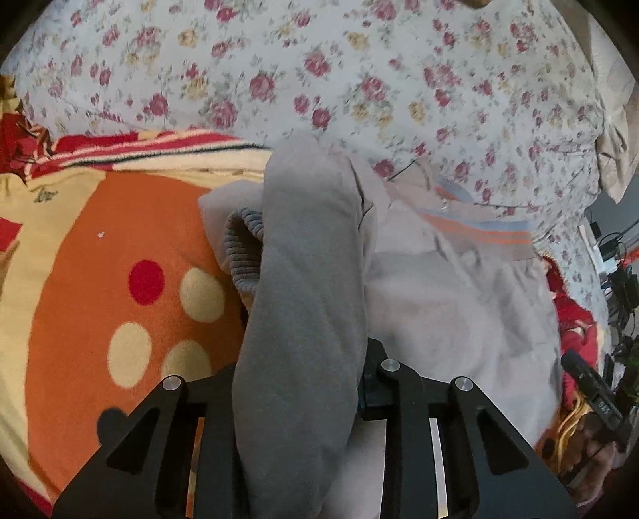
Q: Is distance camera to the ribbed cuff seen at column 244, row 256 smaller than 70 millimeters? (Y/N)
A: N.
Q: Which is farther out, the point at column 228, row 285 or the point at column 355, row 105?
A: The point at column 355, row 105.
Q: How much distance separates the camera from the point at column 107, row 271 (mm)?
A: 124 millimeters.
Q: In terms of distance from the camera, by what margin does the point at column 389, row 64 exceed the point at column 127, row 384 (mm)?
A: 95 millimeters.
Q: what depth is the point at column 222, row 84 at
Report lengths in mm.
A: 179 millimeters.
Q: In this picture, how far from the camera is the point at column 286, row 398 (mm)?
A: 59 millimeters.
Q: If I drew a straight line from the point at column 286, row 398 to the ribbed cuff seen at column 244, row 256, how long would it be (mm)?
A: 80 millimeters.
